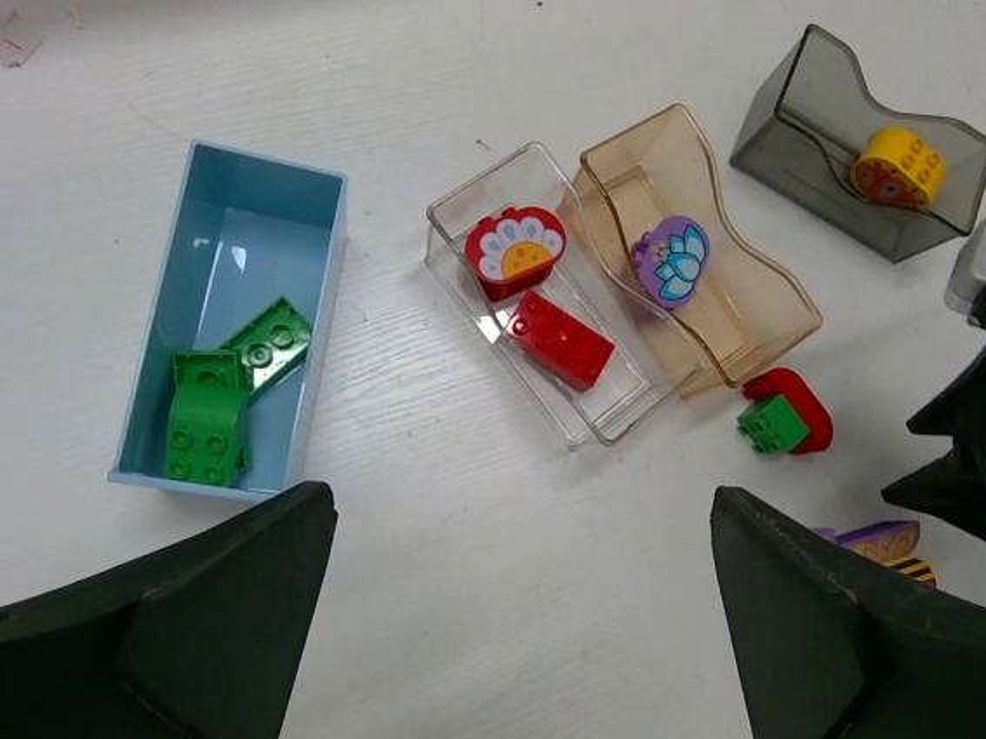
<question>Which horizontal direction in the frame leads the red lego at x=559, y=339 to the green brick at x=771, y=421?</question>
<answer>right</answer>
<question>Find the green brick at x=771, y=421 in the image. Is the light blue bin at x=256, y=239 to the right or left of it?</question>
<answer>left</answer>
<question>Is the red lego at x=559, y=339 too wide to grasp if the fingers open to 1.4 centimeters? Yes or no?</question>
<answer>yes</answer>
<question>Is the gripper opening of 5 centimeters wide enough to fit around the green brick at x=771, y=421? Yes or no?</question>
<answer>yes</answer>
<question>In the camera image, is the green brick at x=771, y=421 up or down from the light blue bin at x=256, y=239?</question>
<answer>down</answer>
